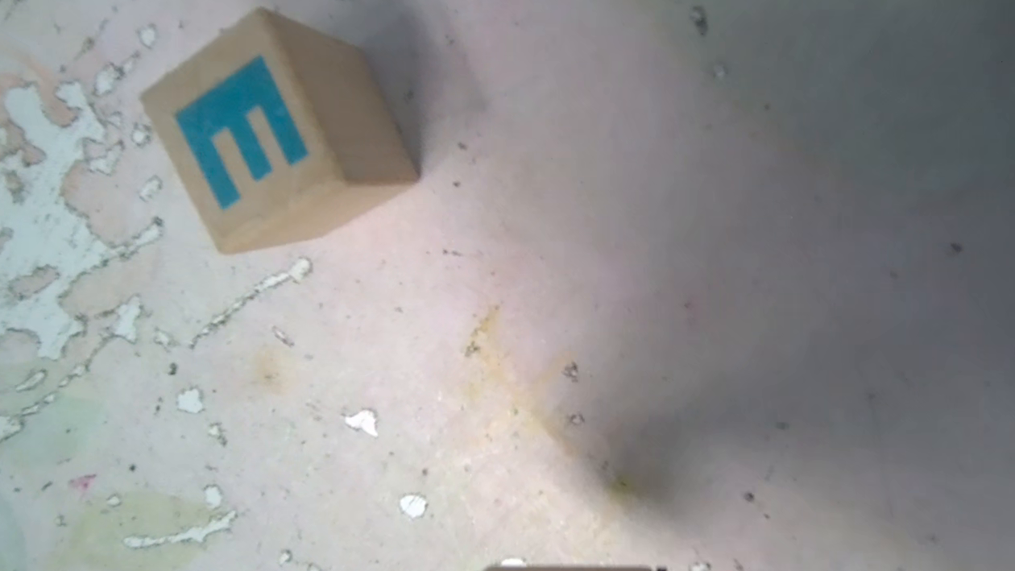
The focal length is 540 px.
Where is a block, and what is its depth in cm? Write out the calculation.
Pixel: (274, 127)
Endpoints: (180, 178), (373, 79)
Size in pixels = √((373 − 180)² + (178 − 79)²) = 217 px
True size ≈ 3.9 cm
Depth = focal length × true size / size in pixels = 540 × 3.9 / 217 = 9.7 cm
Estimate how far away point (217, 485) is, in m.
0.143
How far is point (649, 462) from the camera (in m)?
0.121
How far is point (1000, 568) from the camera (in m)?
0.112
